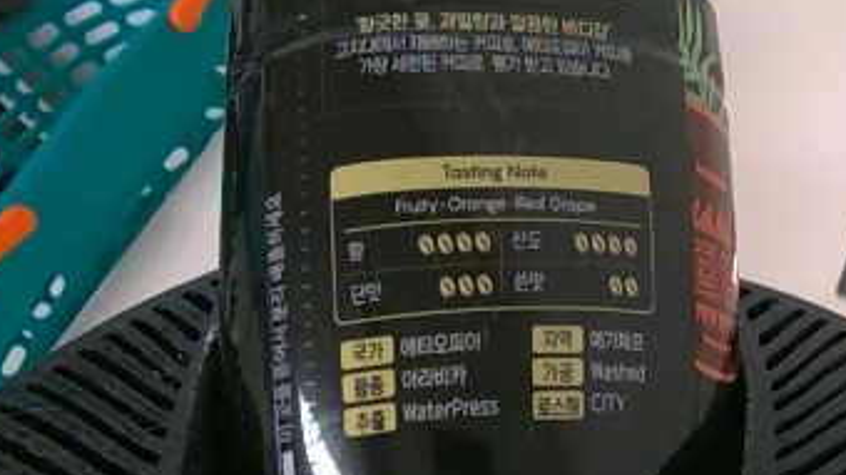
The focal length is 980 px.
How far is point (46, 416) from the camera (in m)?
0.092
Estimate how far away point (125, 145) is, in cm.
49.1
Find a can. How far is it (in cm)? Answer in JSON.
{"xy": [486, 416], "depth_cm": 9.1}
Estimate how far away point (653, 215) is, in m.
0.100
